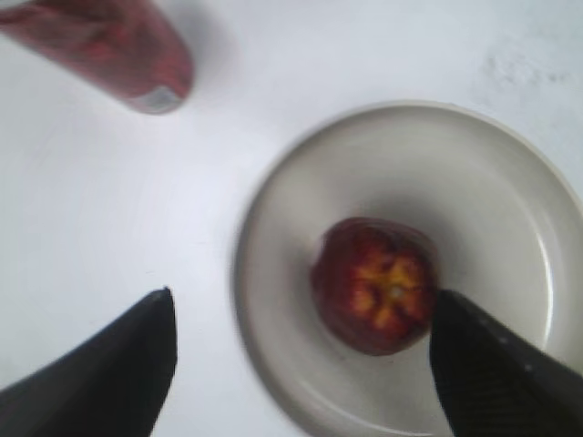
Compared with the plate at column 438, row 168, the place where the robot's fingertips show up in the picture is lower.
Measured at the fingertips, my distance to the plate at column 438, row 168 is 0.183m.
